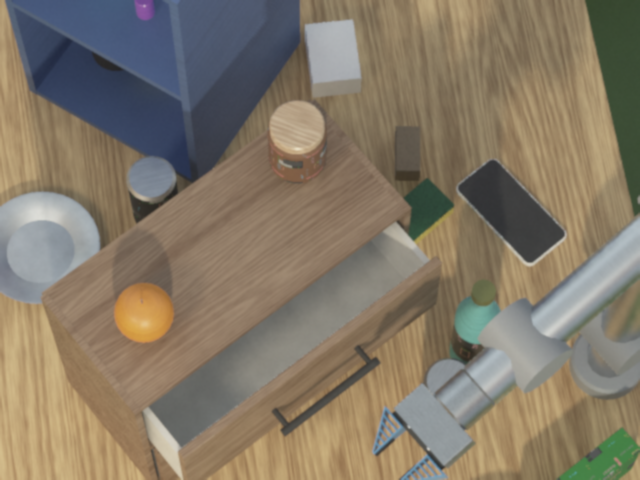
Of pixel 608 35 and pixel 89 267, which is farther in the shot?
pixel 608 35

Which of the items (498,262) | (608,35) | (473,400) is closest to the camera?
(473,400)

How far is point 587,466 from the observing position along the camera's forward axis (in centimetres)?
276.5

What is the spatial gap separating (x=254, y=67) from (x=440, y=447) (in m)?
0.710

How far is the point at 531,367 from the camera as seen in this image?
8.038 feet

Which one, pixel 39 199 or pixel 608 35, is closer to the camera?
pixel 39 199

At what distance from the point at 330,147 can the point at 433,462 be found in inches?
17.35

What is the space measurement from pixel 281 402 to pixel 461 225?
19.00 inches

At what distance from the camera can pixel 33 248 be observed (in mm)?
2975

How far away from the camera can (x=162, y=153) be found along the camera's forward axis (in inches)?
118.90

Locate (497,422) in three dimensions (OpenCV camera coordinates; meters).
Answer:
(0.237, 0.243, 2.887)

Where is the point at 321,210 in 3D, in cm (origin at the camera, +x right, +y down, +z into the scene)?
(0.2, -3.6, 265.0)

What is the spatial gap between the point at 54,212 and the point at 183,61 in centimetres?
42.8

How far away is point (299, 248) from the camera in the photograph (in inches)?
103.59

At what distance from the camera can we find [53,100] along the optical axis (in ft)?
10.008

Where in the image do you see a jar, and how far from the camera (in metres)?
(297,142), 2.575 metres

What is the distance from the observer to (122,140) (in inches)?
119.26

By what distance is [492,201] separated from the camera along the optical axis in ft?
9.839

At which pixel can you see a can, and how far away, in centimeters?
(150, 185), 288.2 centimeters
